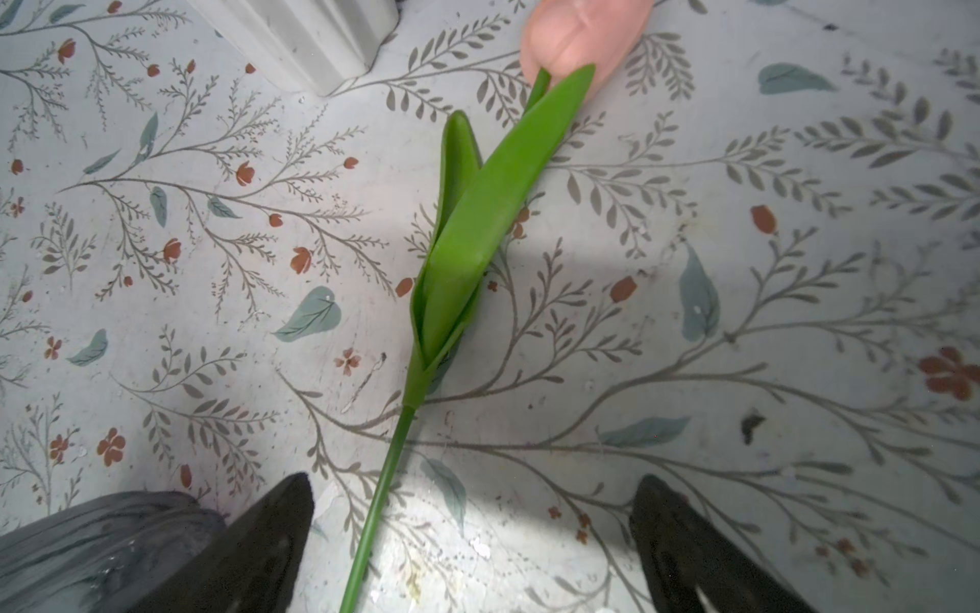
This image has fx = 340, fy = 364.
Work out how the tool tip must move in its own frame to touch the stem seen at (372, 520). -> Left: 35 mm, then down: 38 mm, then forward: 17 mm
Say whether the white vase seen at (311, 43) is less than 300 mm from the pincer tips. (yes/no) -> Yes
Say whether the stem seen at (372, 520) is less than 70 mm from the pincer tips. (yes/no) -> Yes
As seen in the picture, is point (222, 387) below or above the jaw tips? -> Above
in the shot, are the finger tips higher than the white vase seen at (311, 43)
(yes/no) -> No
